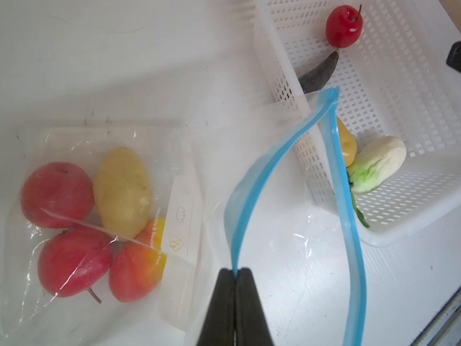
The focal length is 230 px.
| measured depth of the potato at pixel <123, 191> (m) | 0.239 |
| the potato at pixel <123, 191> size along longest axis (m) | 0.090 |
